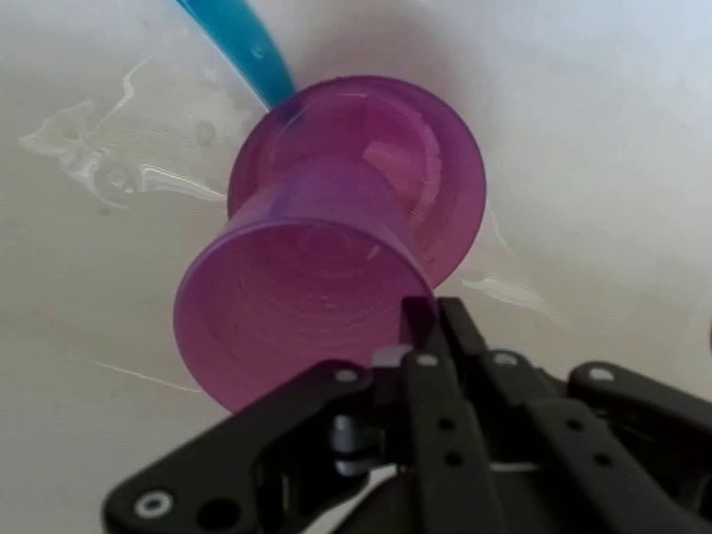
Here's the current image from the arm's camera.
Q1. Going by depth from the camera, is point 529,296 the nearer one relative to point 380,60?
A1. No

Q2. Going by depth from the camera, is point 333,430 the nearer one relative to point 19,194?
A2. Yes

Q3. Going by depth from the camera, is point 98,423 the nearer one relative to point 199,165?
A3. No

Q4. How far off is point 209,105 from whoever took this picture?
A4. About 28.9 cm

